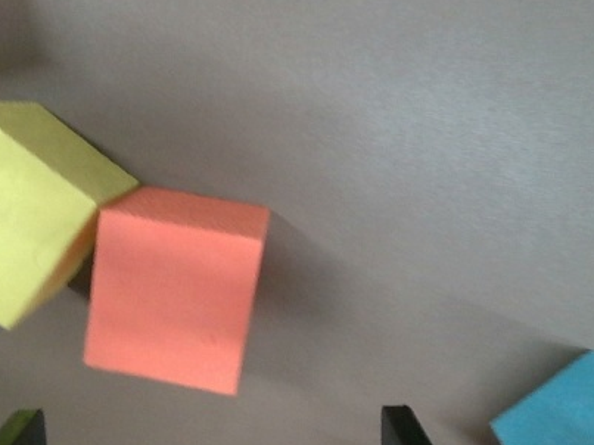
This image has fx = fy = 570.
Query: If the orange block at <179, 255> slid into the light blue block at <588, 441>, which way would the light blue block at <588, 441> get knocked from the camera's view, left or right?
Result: Right
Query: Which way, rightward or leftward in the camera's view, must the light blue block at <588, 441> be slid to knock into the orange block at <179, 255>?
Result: Leftward
